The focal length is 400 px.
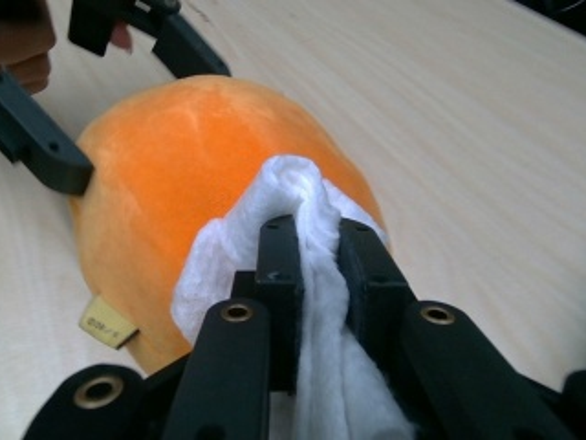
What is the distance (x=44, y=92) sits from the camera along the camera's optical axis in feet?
0.934

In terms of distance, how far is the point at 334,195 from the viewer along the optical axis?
0.120 metres

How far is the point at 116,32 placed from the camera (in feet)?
0.608

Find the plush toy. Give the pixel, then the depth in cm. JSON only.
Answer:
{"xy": [178, 156], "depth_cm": 10.7}

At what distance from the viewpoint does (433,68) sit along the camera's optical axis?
14.25 inches

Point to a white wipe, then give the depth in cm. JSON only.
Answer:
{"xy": [290, 193], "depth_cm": 9.8}

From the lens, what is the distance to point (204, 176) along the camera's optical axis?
0.105 meters

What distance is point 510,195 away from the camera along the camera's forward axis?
27.6cm

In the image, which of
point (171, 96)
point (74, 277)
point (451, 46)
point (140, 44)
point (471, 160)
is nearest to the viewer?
point (171, 96)

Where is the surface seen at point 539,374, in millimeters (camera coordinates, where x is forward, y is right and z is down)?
(201, 121, 76)

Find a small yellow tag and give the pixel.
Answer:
[107, 323]

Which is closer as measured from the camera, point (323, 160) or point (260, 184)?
point (260, 184)

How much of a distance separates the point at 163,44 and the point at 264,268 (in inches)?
5.79

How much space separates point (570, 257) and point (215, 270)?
0.800 feet

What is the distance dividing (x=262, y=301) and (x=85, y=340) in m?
0.150

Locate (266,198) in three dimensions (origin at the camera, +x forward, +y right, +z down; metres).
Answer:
(0.097, -0.007, -0.005)

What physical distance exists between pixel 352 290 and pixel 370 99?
272mm

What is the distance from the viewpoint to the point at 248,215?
97 mm

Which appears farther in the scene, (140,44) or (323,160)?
(140,44)

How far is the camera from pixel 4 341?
178 millimetres
